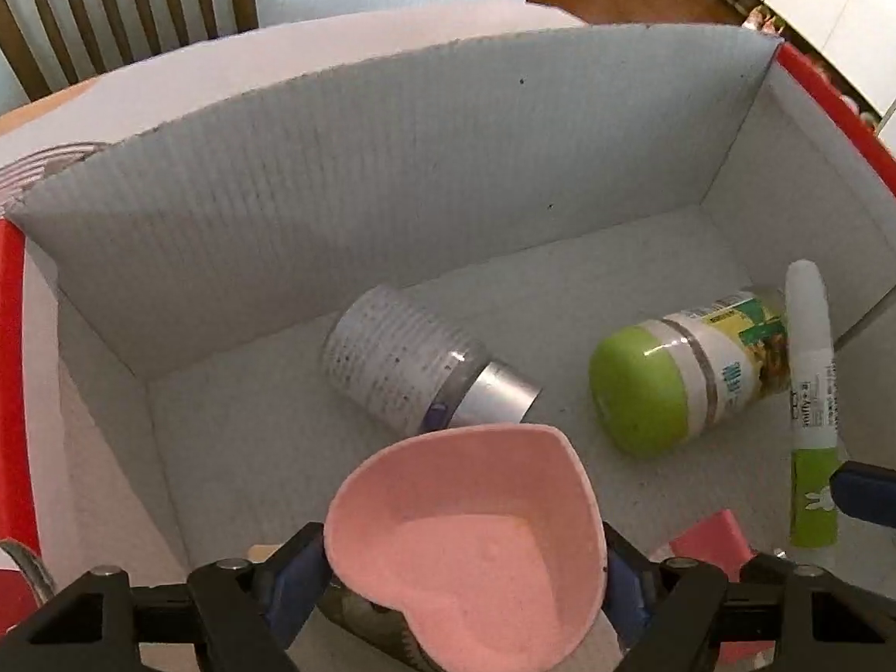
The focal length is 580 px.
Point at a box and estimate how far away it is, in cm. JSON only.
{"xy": [556, 188], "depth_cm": 21.9}
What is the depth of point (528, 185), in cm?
21.1
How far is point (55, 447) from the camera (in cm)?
11.3
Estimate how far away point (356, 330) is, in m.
0.183
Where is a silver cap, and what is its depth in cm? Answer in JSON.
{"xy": [501, 398], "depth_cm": 17.9}
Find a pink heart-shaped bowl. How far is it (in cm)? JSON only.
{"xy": [518, 506], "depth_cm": 15.2}
